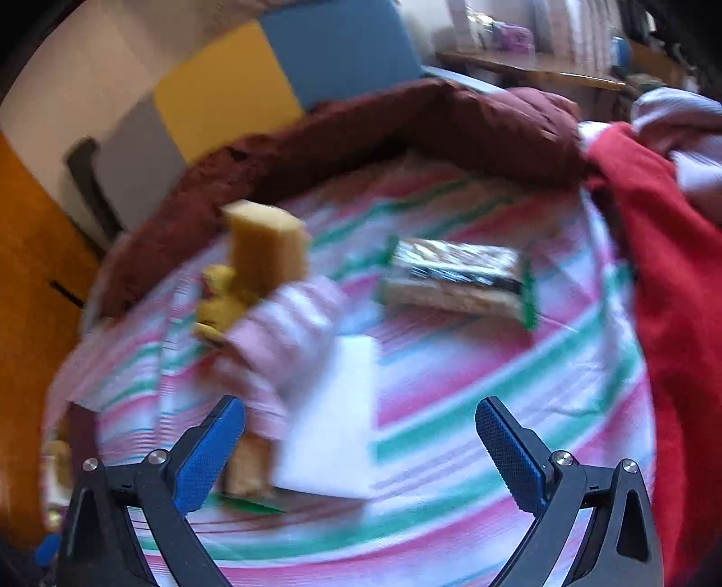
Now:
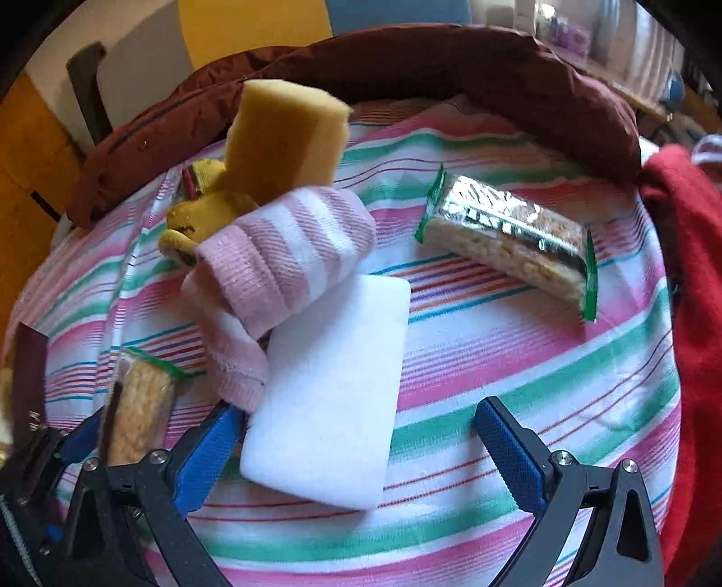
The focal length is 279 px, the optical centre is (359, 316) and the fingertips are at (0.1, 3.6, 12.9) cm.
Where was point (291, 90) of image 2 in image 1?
[261, 214]
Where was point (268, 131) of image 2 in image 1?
[253, 248]
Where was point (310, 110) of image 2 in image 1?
[275, 231]
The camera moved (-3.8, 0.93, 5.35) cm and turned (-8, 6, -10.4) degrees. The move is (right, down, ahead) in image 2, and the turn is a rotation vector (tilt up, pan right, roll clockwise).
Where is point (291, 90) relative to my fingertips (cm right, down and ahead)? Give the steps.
Same point in image 1: (261, 214)
Lens distortion: too large to triangulate
Estimated depth ≈ 11.3 cm
Right of the camera ≈ -3.8 cm
Down from the camera ≈ -12.6 cm
Offset = (right, down, depth) - fingertips = (-3.8, -12.6, 11.3) - (0.1, 3.6, 12.9) = (-3.9, -16.2, -1.6) cm
Between the fingers? no
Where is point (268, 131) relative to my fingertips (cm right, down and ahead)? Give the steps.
Same point in image 1: (253, 248)
Lens distortion: too large to triangulate
Estimated depth ≈ 12.8 cm
Right of the camera ≈ -5.2 cm
Down from the camera ≈ -10.7 cm
Offset = (right, down, depth) - fingertips = (-5.2, -10.7, 12.8) - (0.1, 3.6, 12.9) = (-5.3, -14.3, -0.1) cm
Between the fingers? no
